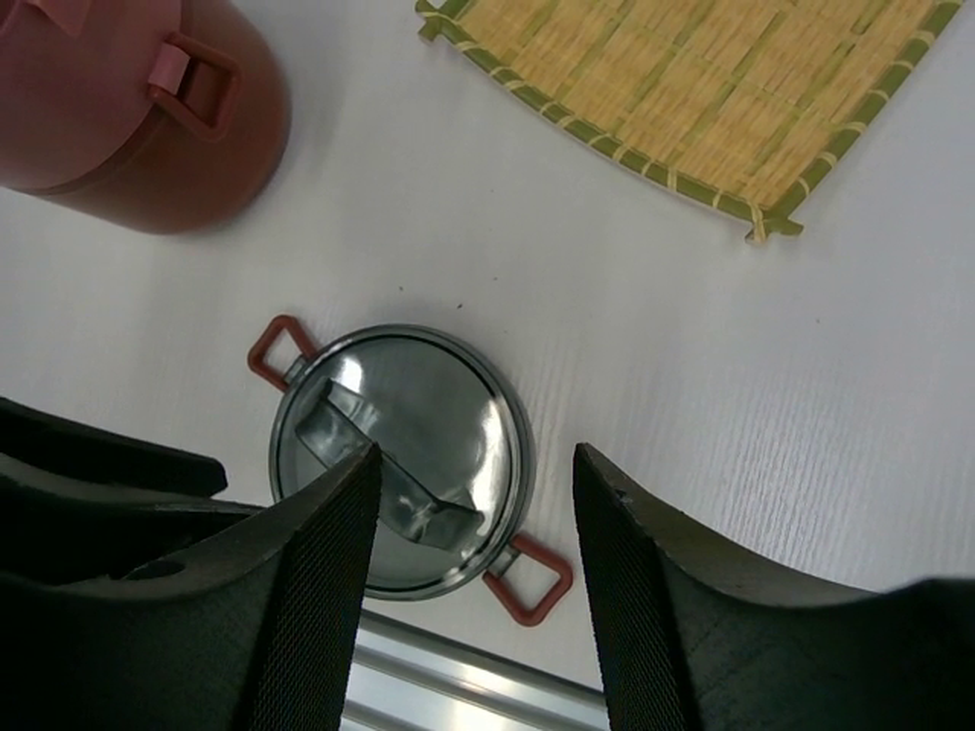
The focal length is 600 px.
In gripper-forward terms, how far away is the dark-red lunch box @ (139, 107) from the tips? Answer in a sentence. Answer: The fingertips would draw level with the dark-red lunch box @ (139, 107) after a forward move of 6.6 in.
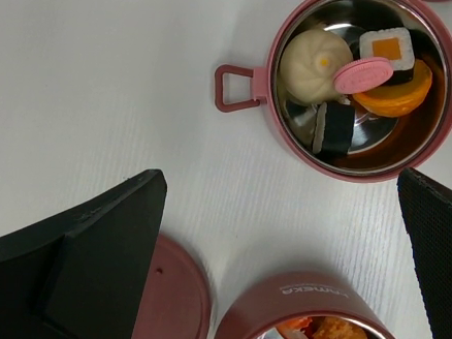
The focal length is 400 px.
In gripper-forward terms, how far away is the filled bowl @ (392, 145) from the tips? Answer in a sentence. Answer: The fingertips would draw level with the filled bowl @ (392, 145) after a forward move of 4.7 in.
